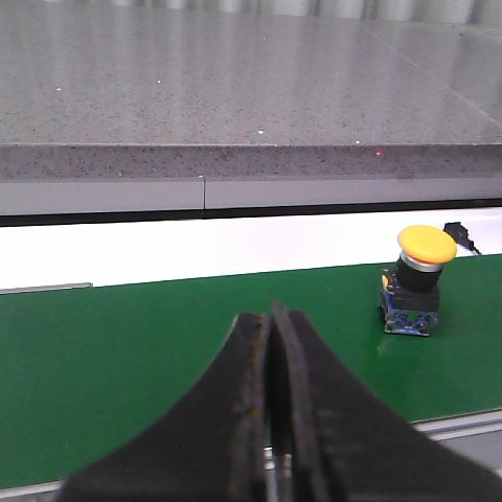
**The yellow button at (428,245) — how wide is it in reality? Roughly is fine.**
Somewhere near 4 centimeters.

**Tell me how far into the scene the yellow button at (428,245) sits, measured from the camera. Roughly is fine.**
34 centimeters, roughly.

